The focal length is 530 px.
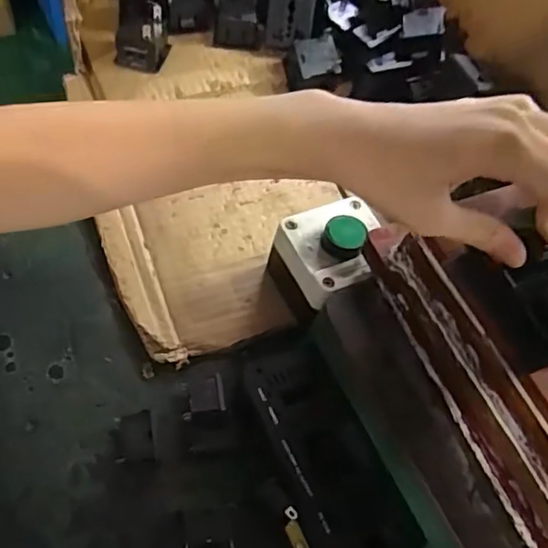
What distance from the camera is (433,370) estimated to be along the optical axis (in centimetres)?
32.8

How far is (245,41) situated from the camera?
54.6 centimetres

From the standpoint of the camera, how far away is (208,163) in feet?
0.973

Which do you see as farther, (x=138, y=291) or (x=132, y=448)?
(x=138, y=291)

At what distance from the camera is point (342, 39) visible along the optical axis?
53.6 centimetres

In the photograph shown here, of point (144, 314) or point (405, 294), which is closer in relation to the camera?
point (405, 294)

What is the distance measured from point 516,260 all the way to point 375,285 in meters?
0.083

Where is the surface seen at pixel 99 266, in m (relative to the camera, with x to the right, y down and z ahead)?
(-0.134, -0.004, 0.399)

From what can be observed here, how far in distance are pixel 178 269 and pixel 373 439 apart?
0.616 feet

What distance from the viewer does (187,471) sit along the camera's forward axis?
1.057ft

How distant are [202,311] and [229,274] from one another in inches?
1.57

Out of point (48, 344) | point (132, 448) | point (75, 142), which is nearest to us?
point (75, 142)

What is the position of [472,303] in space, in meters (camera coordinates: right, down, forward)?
(0.105, 0.020, 0.310)

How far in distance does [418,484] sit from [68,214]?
0.844ft

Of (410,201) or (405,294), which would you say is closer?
(410,201)

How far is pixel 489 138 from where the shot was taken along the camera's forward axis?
0.273 m

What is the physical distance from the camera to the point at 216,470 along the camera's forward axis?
1.062 ft

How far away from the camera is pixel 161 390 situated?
0.358 m

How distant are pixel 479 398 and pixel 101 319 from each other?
0.254 meters

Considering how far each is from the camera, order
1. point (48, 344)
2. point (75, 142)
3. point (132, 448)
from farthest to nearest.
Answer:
point (48, 344)
point (132, 448)
point (75, 142)

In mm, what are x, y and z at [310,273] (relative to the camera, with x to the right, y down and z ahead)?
(21, 3, 366)

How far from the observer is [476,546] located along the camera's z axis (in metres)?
0.282

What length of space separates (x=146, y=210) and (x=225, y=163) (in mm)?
151
